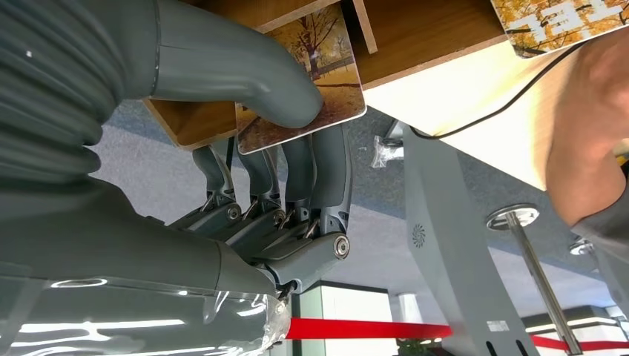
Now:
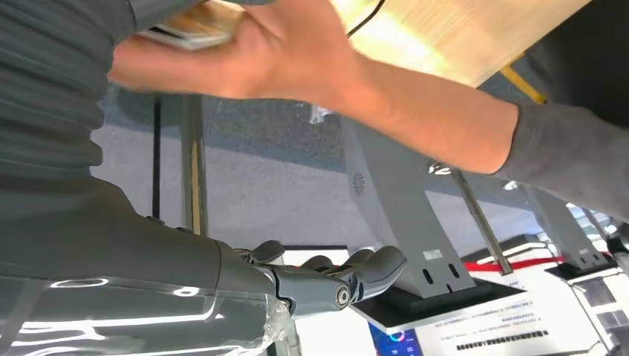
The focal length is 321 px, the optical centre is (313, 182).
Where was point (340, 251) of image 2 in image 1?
[379, 294]
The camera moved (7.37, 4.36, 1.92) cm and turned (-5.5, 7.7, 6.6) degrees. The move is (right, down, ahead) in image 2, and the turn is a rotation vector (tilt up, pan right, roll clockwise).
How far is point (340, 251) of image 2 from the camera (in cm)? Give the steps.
In image 1: (379, 294)
Lens distortion: small
With the camera's turn undone = (379, 294) rotated by (5.5, -7.7, -6.6) degrees = (344, 253)
Parallax in x = 344 - 340 = 4 px, too small to triangulate
Depth by eye ≈ 419.9 cm
